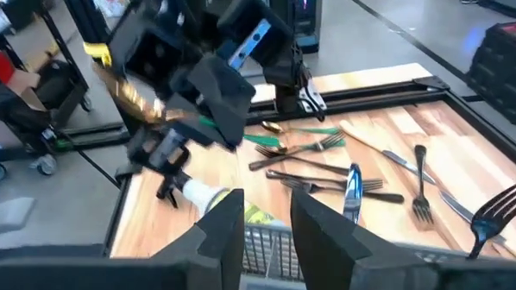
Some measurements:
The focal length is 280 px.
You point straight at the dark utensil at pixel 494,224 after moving 21.6 centimetres right and 9.2 centimetres down.
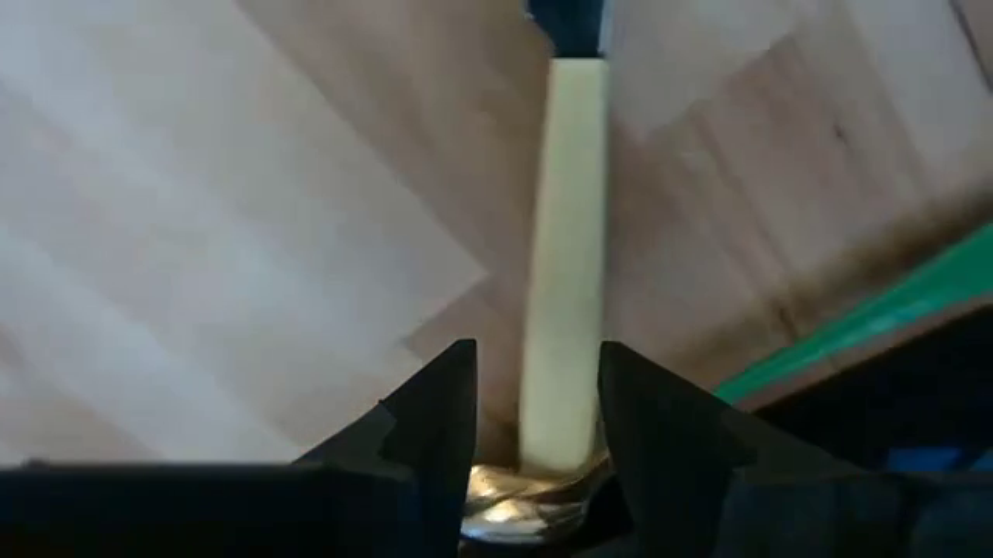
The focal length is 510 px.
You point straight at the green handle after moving 8.5 centimetres right and 1.9 centimetres up.
